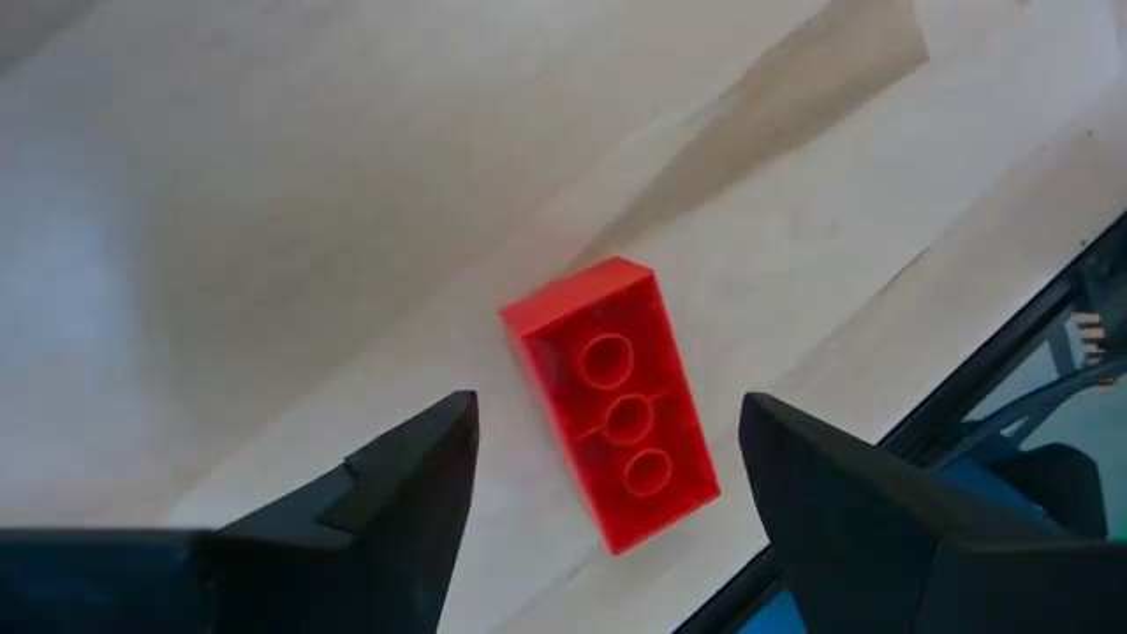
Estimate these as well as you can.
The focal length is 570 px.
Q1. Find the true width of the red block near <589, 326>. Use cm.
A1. The red block near <589, 326>: about 3.4 centimeters.

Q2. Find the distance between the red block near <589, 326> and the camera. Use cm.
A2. About 12.7 centimeters.

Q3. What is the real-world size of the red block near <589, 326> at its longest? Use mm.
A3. It's about 68 millimeters long.

